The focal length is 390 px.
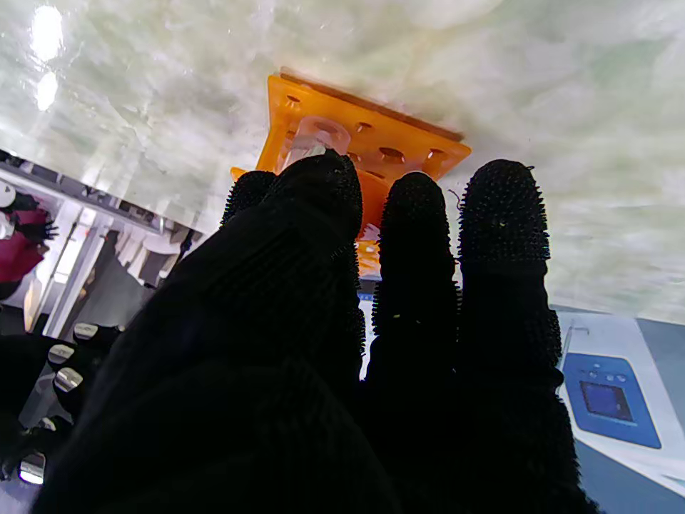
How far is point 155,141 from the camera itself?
1.107 ft

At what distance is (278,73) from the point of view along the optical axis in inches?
7.11

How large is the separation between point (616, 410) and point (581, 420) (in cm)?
4.2

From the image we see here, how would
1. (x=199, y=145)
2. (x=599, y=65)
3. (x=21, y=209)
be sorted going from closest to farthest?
(x=599, y=65), (x=199, y=145), (x=21, y=209)

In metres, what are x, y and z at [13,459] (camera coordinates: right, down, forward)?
(-0.148, 0.091, 0.163)

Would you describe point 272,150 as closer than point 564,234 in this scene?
Yes

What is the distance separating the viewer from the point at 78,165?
0.563 metres

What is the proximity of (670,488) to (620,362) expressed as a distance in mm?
144

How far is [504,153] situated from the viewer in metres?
0.192

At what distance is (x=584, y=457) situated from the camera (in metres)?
0.512

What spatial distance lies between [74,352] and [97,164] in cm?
37.1

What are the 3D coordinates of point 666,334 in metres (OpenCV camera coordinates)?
(0.404, 0.097, 0.515)

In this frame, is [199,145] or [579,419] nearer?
[199,145]

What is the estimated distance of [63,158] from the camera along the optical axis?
537 millimetres

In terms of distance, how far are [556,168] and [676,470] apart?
1.543 feet

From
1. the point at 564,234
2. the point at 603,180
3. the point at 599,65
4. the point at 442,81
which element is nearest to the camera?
the point at 599,65

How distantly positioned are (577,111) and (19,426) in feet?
0.940

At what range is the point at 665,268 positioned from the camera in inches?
10.56

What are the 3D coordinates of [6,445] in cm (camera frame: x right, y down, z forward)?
(-15.6, 8.7, 16.7)

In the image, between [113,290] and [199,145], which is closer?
[199,145]

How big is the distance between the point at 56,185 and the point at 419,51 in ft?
5.058

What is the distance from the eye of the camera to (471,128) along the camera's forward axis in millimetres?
179

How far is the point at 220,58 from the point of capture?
184mm
